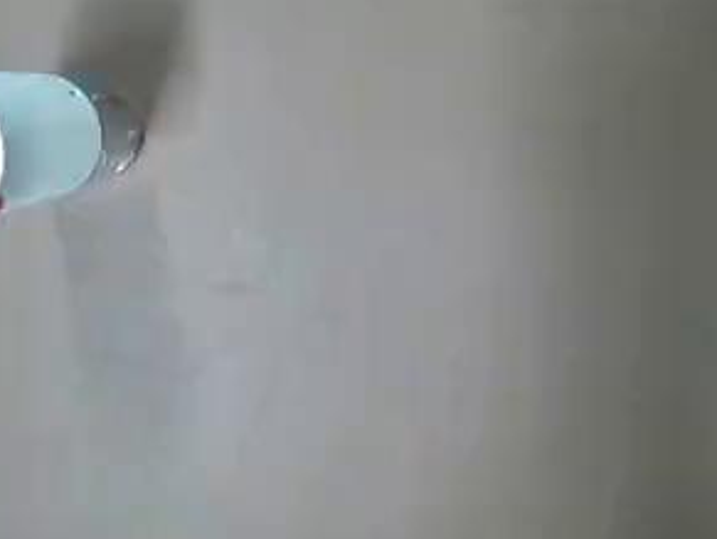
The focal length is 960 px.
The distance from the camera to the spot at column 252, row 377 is 21.7 inches.
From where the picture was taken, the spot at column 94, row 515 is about 22.6 inches away.
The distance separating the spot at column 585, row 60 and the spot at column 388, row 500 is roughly 10.7 inches.
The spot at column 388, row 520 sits 22.1 inches from the camera.
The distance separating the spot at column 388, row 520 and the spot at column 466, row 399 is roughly 3.5 inches.
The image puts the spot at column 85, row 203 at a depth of 21.2 inches.
